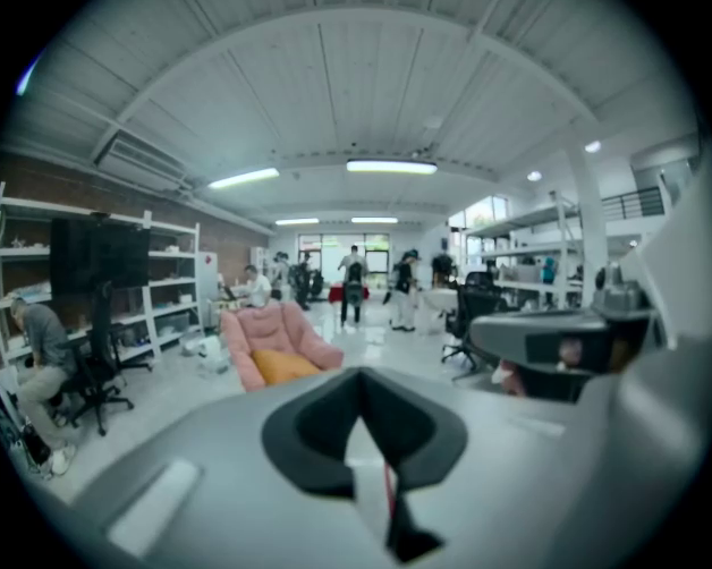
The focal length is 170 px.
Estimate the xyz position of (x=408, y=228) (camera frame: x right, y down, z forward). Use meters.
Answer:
(1.579, -1.688, 4.862)

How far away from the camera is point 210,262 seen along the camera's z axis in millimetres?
2703

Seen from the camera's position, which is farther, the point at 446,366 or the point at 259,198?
the point at 259,198

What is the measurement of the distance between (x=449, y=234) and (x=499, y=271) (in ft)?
10.077

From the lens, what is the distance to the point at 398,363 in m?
1.976

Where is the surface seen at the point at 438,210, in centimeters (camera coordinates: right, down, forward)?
(219.5, -199.3, 410.2)

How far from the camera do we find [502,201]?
4.187m

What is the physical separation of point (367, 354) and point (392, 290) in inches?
48.44

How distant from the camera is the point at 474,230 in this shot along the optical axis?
101.60 inches

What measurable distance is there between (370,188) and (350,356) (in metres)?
3.279

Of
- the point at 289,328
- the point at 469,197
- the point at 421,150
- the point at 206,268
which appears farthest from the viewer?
the point at 469,197

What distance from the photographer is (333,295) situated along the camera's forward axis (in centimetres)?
356.6

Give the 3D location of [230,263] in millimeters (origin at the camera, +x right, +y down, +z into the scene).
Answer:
(-3342, -564, 3957)

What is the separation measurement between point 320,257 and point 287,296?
190.9 cm

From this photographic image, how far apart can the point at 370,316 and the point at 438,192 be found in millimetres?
3276

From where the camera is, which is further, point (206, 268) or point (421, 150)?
point (206, 268)

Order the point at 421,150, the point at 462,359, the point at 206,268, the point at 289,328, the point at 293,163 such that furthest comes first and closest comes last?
the point at 206,268
the point at 293,163
the point at 462,359
the point at 421,150
the point at 289,328

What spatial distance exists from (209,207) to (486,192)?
5.891 m

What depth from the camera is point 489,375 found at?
1.484 meters

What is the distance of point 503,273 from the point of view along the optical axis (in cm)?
221.6

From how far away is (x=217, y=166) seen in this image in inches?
77.85

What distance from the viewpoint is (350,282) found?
320.4 cm

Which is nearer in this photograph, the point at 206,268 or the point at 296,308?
the point at 296,308
